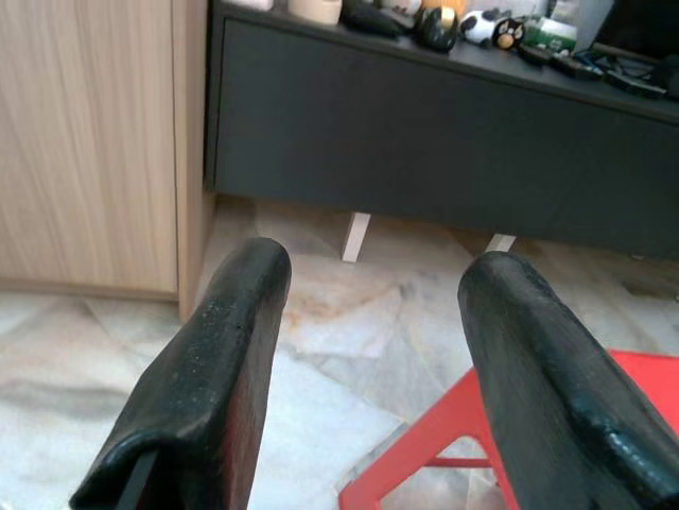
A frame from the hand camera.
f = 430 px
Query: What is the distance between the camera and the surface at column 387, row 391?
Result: 0.876 m
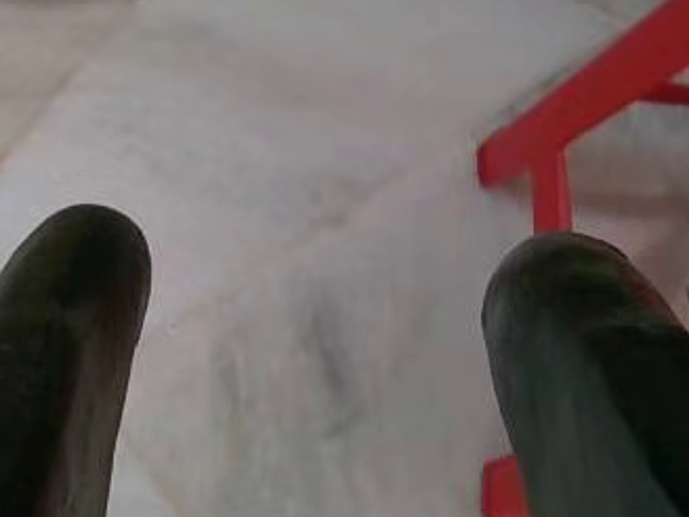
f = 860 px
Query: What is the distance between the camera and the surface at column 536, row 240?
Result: 0.106 m
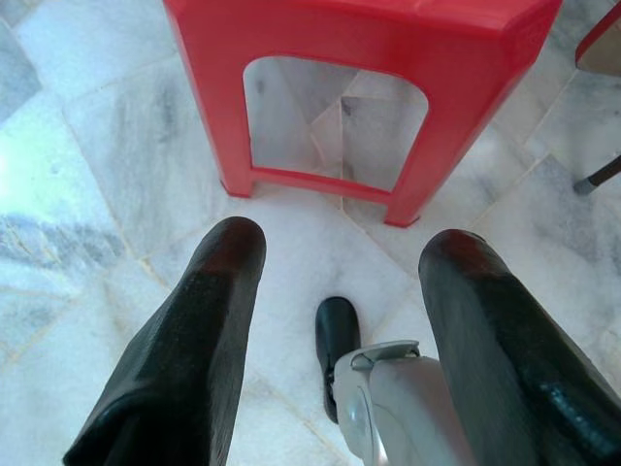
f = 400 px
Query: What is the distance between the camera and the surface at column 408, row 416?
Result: 0.229 m
